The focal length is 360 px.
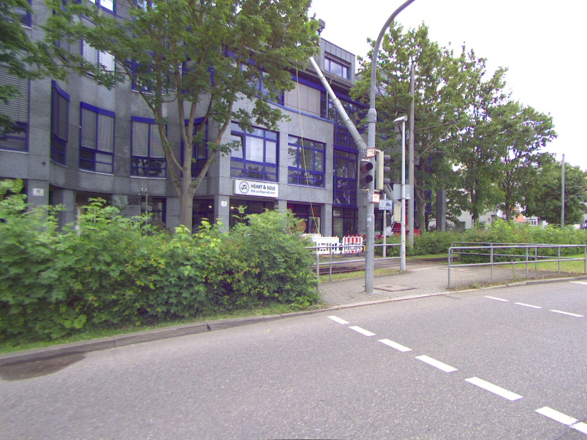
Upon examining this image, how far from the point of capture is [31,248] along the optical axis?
177 inches

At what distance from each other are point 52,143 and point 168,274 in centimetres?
1330

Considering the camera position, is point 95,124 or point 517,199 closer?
point 95,124

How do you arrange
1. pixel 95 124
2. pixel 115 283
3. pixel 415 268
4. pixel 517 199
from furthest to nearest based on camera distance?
pixel 517 199 > pixel 95 124 > pixel 415 268 > pixel 115 283

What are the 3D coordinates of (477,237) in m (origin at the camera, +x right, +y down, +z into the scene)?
(7.65, 0.69, 14.74)

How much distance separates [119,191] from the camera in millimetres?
18701

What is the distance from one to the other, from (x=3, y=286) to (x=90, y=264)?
35.5 inches

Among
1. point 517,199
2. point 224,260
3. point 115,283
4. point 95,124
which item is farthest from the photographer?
point 517,199

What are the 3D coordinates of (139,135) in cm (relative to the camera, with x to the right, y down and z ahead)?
(-800, -423, 1910)

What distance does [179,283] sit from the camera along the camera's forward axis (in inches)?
213

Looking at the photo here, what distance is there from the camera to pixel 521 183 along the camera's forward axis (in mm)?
33612

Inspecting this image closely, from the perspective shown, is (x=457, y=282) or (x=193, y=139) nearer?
(x=457, y=282)

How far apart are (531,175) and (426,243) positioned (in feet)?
68.6

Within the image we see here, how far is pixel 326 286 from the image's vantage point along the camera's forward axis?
8.92m

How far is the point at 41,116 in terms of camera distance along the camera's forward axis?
13.5 meters

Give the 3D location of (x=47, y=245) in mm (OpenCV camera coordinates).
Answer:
(-3102, 310, 4685)

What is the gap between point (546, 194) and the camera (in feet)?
142

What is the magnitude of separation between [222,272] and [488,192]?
28754 mm

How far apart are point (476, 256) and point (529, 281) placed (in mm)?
4836

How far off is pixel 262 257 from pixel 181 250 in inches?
59.2

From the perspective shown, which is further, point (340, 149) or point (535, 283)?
point (340, 149)

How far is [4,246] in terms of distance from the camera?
427 centimetres

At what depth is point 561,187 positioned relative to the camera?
143 feet
